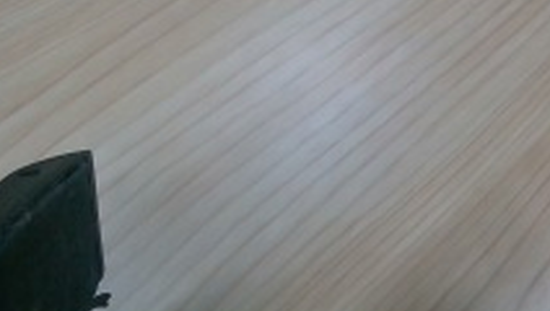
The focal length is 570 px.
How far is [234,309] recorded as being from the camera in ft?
0.399

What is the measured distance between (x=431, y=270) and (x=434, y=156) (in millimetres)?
30

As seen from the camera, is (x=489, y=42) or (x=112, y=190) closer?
(x=112, y=190)

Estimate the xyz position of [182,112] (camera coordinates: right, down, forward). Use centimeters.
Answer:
(-2.4, -1.1, 14.6)

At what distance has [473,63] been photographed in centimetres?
15.8

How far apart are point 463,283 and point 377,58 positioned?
0.216 ft

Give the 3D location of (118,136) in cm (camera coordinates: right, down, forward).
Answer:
(-3.9, -0.5, 14.2)

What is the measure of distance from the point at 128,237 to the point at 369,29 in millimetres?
88

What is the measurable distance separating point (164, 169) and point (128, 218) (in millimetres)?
15

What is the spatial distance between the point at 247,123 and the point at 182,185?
0.023 metres

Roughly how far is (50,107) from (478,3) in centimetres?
12.6

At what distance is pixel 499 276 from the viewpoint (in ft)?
0.419

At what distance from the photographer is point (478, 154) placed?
0.143 meters

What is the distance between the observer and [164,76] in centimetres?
15.1

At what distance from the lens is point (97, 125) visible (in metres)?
0.143

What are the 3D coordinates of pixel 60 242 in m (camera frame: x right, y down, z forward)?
(-0.030, 0.012, 0.081)

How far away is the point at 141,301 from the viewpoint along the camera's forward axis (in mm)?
122

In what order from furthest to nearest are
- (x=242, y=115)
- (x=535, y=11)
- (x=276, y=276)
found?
(x=535, y=11) > (x=242, y=115) > (x=276, y=276)

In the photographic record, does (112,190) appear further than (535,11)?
No

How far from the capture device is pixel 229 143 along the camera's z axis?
0.142 meters

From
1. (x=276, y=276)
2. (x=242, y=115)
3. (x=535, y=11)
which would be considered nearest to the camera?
(x=276, y=276)

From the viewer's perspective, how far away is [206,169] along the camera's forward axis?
0.138 m

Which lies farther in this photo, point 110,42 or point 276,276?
point 110,42
